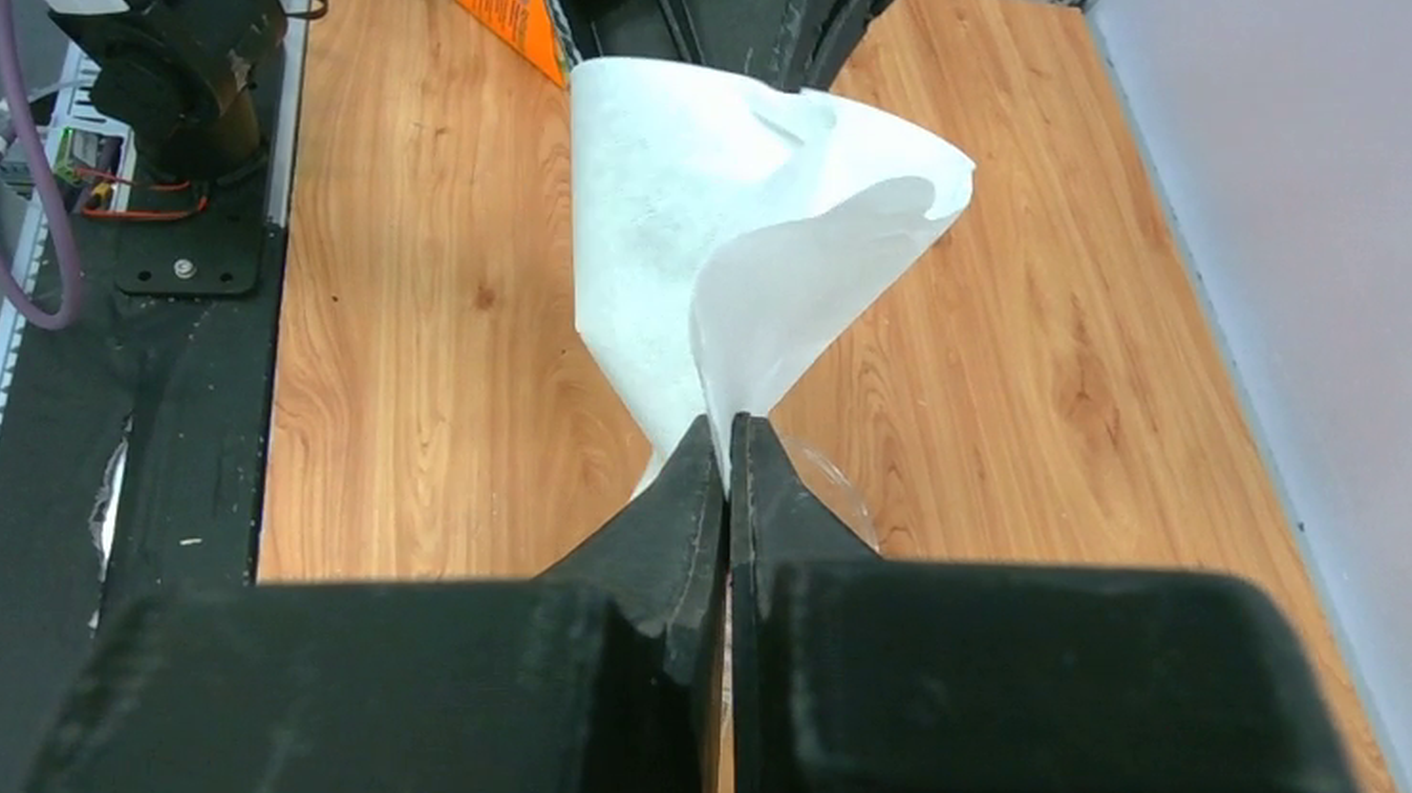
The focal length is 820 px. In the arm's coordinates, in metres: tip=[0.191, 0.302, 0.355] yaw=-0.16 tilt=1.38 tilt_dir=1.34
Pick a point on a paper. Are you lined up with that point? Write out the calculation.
Paper: pixel (763, 195)
Spot straight below the gripper: (696, 442)
Gap right in the picture ~ 0.006 m
Gap up in the picture ~ 0.044 m
Picture right, in the arm's axes = (cos(yaw), sin(yaw)) = (cos(-0.16), sin(-0.16)) = (0.987, -0.159)
Picture up, in the arm's axes = (-sin(yaw), cos(yaw)) = (0.159, 0.987)
Move = gap right * picture right + gap up * picture up = 0.006 * (0.987, -0.159) + 0.044 * (0.159, 0.987) = (0.013, 0.042) m
Target = tip + move = (0.191, 0.302) + (0.013, 0.042) = (0.204, 0.344) m
Length of the move = sqrt(0.013**2 + 0.042**2) = 0.044 m
Lined up (within 0.02 m)? 0.044 >= 0.02, so no
